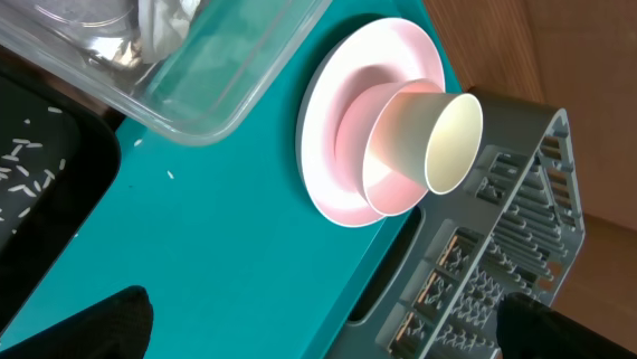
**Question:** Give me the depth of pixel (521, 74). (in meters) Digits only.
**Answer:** 0.514

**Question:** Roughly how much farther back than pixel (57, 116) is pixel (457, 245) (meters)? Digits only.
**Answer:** 0.194

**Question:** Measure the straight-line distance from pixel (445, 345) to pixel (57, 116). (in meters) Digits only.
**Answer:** 0.672

